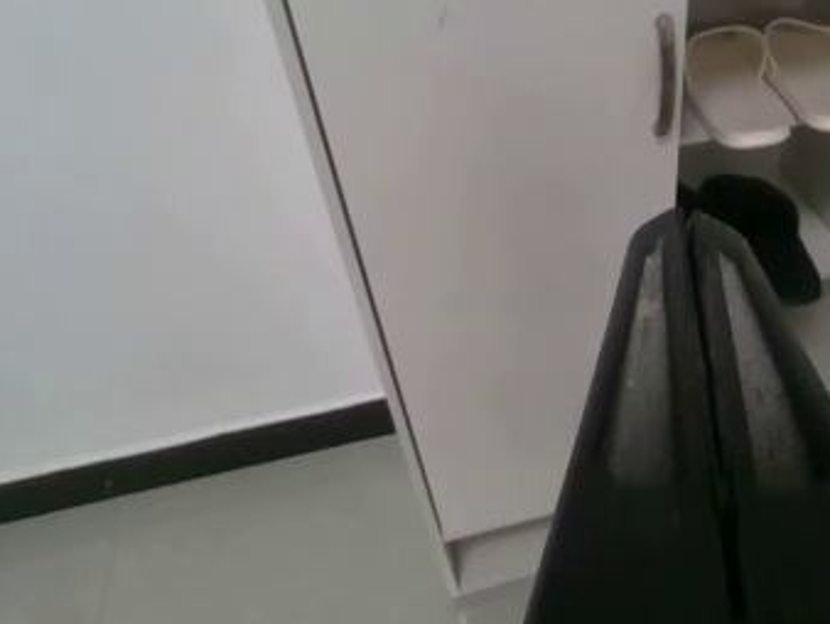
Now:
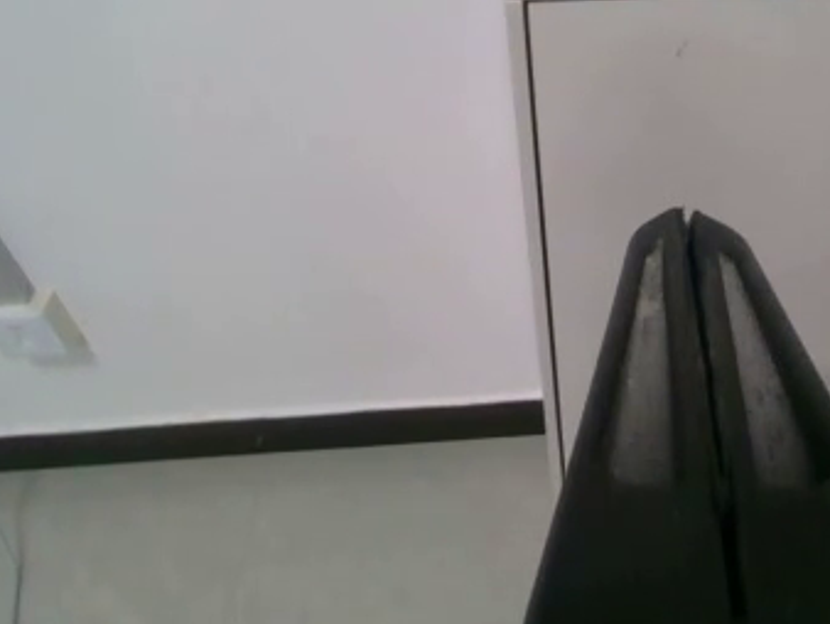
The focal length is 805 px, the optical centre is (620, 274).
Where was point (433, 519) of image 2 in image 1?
[307, 529]
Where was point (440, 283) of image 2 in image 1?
[276, 291]
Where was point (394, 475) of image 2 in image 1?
[260, 493]
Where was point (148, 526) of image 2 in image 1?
out of view
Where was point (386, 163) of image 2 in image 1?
[196, 175]
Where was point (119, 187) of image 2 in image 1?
out of view
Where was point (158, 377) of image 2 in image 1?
out of view
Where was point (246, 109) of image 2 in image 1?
[31, 135]
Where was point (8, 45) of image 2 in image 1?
out of view
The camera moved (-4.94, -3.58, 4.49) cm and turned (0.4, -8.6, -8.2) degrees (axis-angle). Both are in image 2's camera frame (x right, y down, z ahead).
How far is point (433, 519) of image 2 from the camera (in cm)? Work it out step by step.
In image 1: (307, 529)
Lens distortion: small
Corrected for the turn = (307, 529) rotated by (-0.4, 8.6, 8.2) degrees = (407, 486)
Disparity in y = 486 − 519 = -33 px
Pixels from centre = 486 − 274 = 212 px
Depth = (focal length × move down − pixels from centre × move ahead) ÷ disparity = (805 × (-3.58) − 212 × 4.49) ÷ (-33) = (-2881.9 − 951.88) ÷ (-33) = -3833.78 ÷ (-33) = 116.2 cm
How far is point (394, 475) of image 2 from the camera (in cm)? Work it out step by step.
In image 1: (260, 493)
Lens distortion: small
Corrected for the turn = (260, 493) rotated by (-0.4, 8.6, 8.2) degrees = (370, 444)
Disparity in y = 444 − 475 = -31 px
Pixels from centre = 444 − 274 = 170 px
Depth = (focal length × move down − pixels from centre × move ahead) ÷ disparity = (805 × (-3.58) − 170 × 4.49) ÷ (-31) = (-2881.9 − 763.3) ÷ (-31) = -3645.2 ÷ (-31) = 117.6 cm
